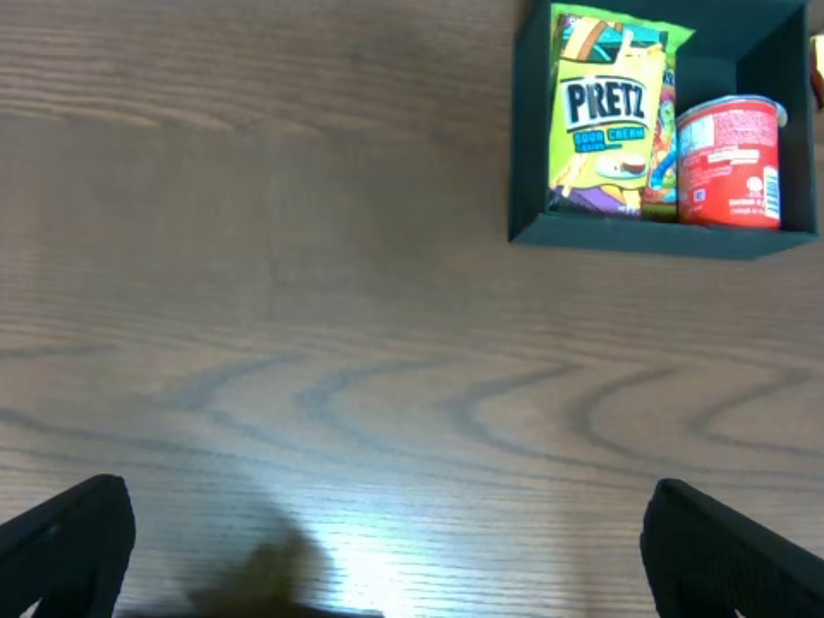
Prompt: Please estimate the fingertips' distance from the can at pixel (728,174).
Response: roughly 0.417 meters

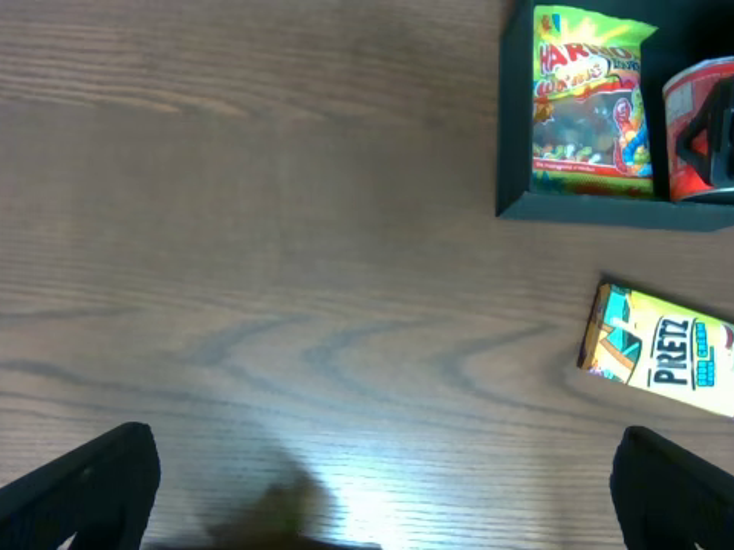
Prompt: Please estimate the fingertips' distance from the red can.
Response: roughly 0.412 meters

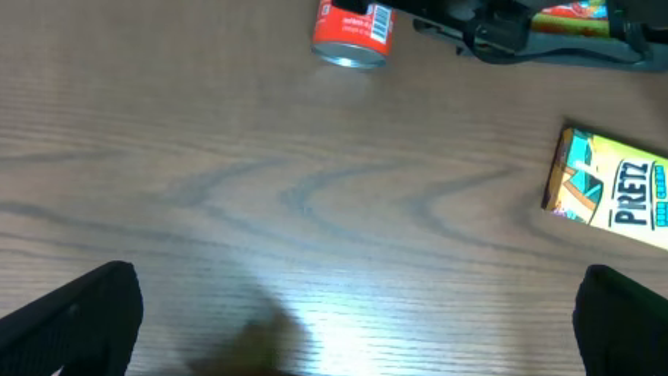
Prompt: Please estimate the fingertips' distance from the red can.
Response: roughly 0.306 meters

